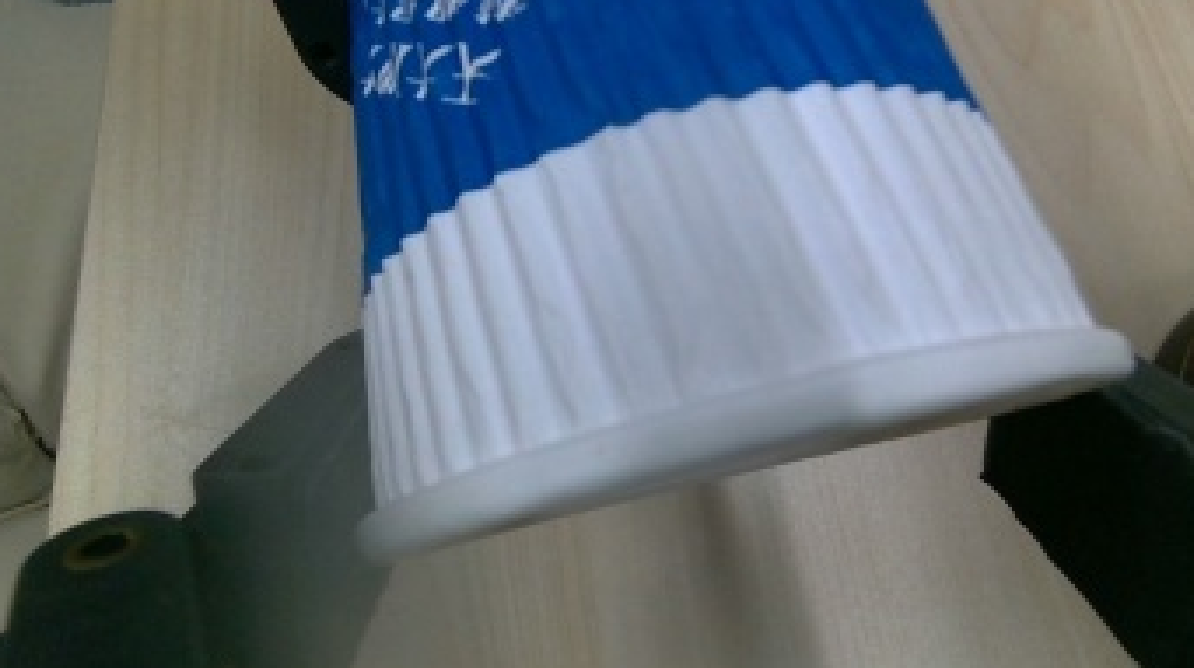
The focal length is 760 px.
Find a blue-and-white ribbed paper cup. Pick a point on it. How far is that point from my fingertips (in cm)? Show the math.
Where the fingertips would meet: at (699, 358), depth ≈ 11.2 cm
Blue-and-white ribbed paper cup: at (719, 271), depth ≈ 5.0 cm
Forward = object depth − fingertip depth = 5.0 − 11.2 = -6.2 cm
Right of the fingertips ≈ -0.4 cm
Down from the fingertips ≈ -0.9 cm
Distance = √(forward² + right² + down²) = √((-6.2)² + (-0.4)² + (-0.9)²) = 6.3 cm
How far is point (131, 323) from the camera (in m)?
0.168
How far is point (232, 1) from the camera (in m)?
0.202
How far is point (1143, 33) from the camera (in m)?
0.204
